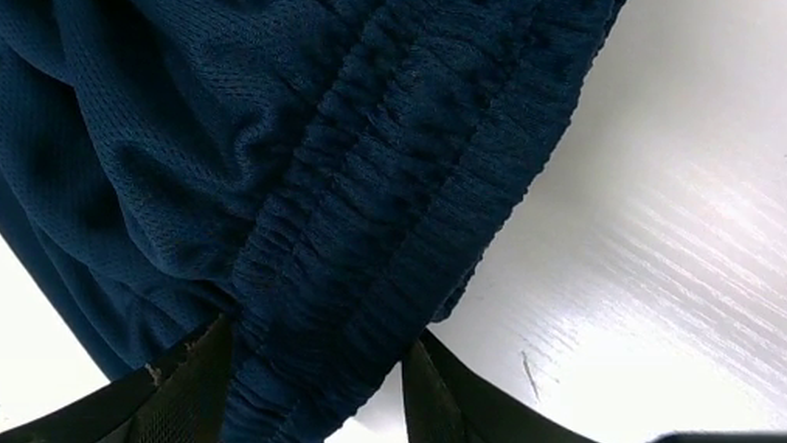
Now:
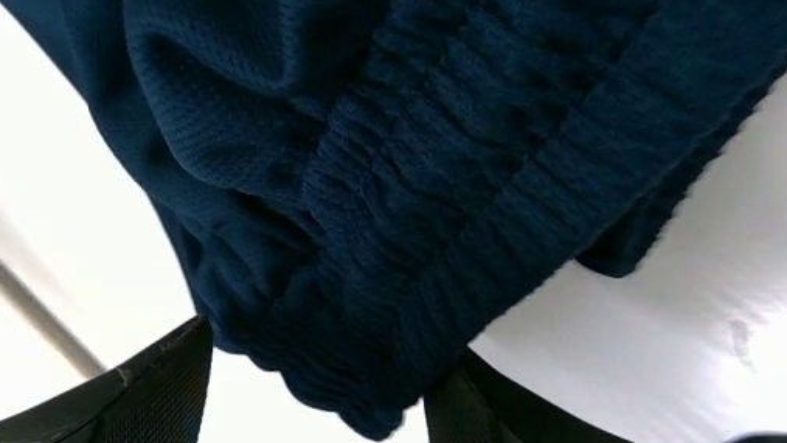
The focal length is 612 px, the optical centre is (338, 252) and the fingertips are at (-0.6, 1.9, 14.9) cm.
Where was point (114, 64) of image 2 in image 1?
[38, 154]
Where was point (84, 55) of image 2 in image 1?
[7, 142]
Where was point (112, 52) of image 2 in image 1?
[37, 143]
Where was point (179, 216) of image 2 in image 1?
[103, 281]
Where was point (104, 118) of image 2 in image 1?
[30, 197]
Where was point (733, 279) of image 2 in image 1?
[517, 319]
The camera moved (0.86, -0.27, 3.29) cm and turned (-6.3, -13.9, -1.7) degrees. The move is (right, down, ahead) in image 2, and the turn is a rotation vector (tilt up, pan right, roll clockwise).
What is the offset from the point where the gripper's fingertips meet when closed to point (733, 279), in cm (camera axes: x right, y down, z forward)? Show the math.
Match in image 1: (517, 319)
Lens distortion: too large to triangulate
Depth ≈ 13.8 cm
Right of the camera = (x - centre x) · depth / focal length = (733 - 338) · 13.8 / 612 = 8.9 cm
Down from the camera = (y - centre y) · depth / focal length = (279 - 252) · 13.8 / 612 = 0.6 cm
From the fingertips = (right, down, depth) - fingertips = (8.9, 0.6, 13.8) - (-0.6, 1.9, 14.9) = (9.5, -1.3, -1.1) cm
If I closed now, would that point be between the fingertips? no
